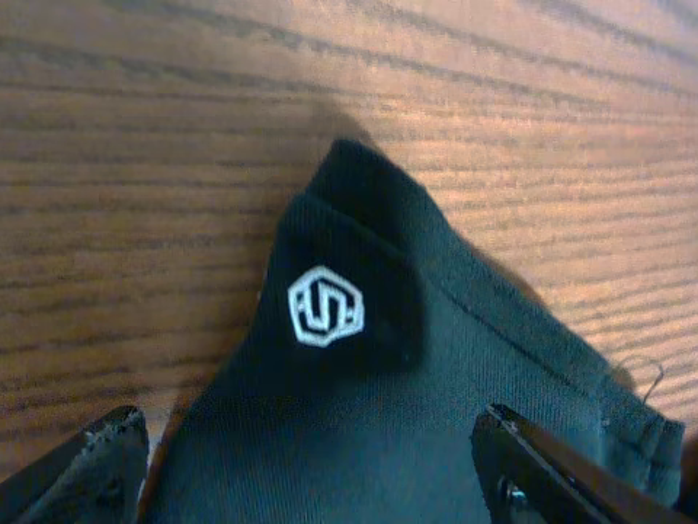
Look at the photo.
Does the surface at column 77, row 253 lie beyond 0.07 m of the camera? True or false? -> True
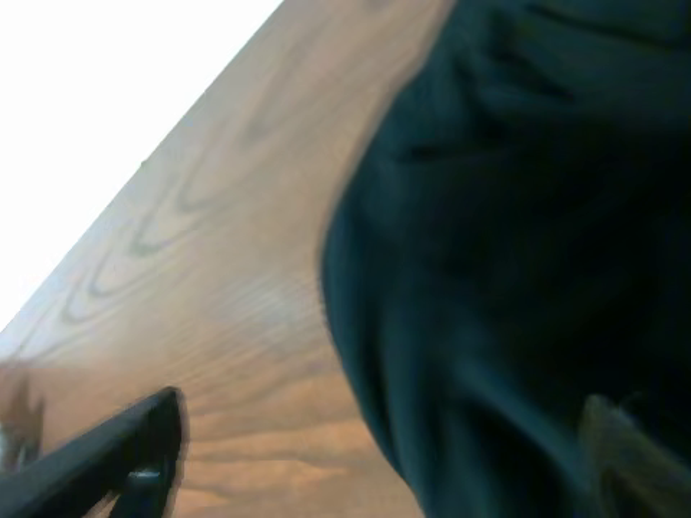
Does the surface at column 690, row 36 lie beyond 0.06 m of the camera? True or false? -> True
